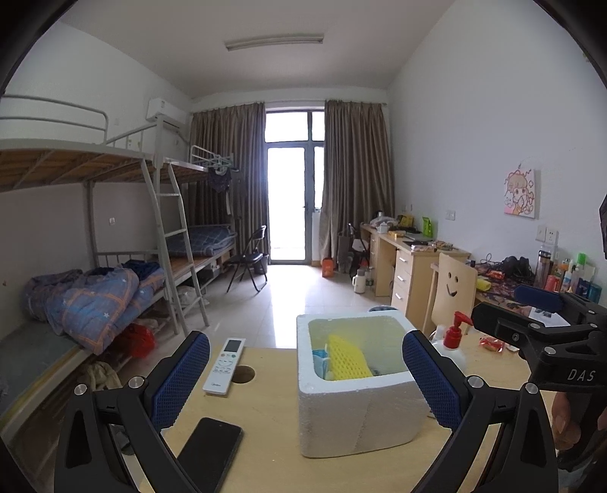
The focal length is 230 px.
In this image, the spot at 459,207 is behind the spot at 324,456 by roughly 4.8 ft.
In this image, the spot at 272,113 is behind the spot at 418,225 by roughly 2.3 ft.
In this image, the spot at 336,174 is behind the spot at 142,237 by roughly 3.0 ft.
The range from the camera to the spot at 336,311 is 7.7 ft.
The direct distance between the spot at 336,174 and the spot at 142,237 works out to 9.6 ft.
The spot at 418,225 and the spot at 324,456 sit about 9.3 ft from each other.
